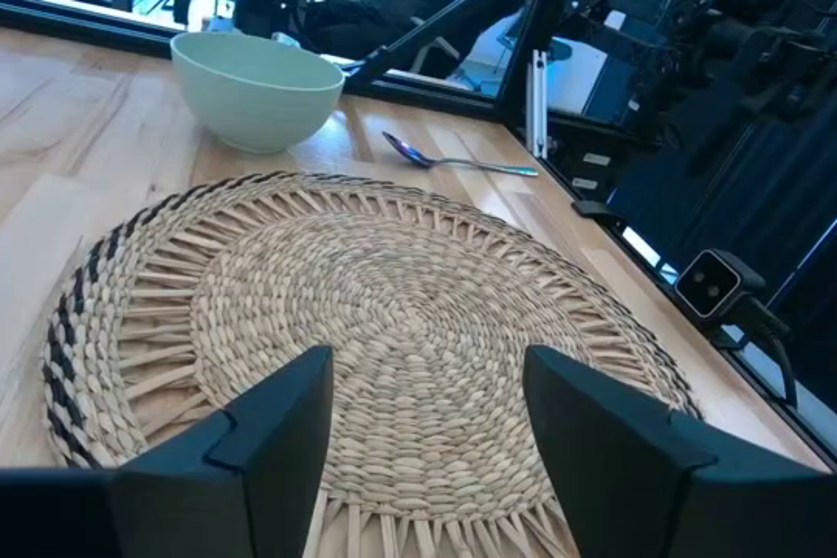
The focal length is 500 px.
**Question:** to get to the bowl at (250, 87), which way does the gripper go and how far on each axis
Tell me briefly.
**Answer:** Approximately 12.3 centimetres left, 6.7 centimetres up and 34.2 centimetres forward.

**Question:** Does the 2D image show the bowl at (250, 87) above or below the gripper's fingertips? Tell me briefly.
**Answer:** The bowl at (250, 87) appears above the gripper's fingertips in the 2D image.

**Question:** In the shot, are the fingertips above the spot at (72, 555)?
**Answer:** Yes.

